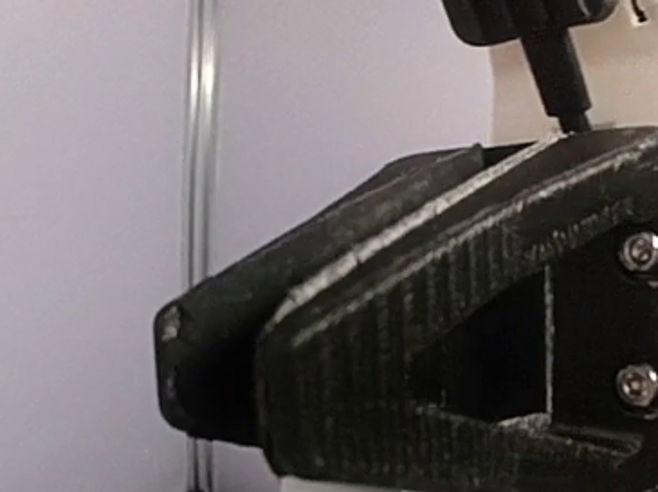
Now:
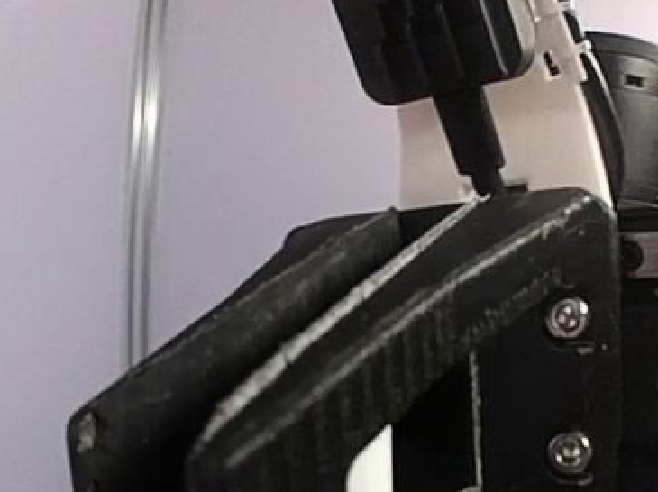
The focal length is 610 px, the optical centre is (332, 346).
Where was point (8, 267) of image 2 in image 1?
[69, 230]
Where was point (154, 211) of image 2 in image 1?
[213, 172]
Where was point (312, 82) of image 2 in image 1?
[372, 41]
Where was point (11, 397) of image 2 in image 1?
[73, 359]
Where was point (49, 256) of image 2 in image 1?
[110, 218]
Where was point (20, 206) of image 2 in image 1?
[80, 169]
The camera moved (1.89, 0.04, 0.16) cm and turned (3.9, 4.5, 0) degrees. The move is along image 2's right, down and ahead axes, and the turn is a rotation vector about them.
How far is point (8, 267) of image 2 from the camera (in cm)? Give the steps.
Same point in image 1: (69, 230)
Lens distortion: too large to triangulate
Depth by eye ≈ 61.3 cm
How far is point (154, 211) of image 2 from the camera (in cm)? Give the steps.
Same point in image 1: (213, 172)
Lens distortion: too large to triangulate
Depth by eye ≈ 79.9 cm
